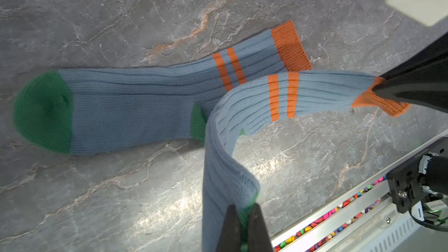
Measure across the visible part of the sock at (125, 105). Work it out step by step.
True size ≈ 31.3 cm
Endpoints: (17, 128), (311, 67)
Apparent size = √((311 - 17)² + (128 - 67)²) = 300 px
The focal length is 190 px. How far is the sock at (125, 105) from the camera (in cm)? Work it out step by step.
Distance from the camera = focal length × true size / apparent size = 190 × 31.3 / 300 = 19.8 cm
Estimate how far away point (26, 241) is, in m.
0.17
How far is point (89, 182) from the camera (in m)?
0.18
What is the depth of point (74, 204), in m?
0.18
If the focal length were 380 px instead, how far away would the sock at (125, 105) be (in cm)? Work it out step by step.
Distance from the camera = focal length × true size / apparent size = 380 × 31.3 / 300 = 39.6 cm
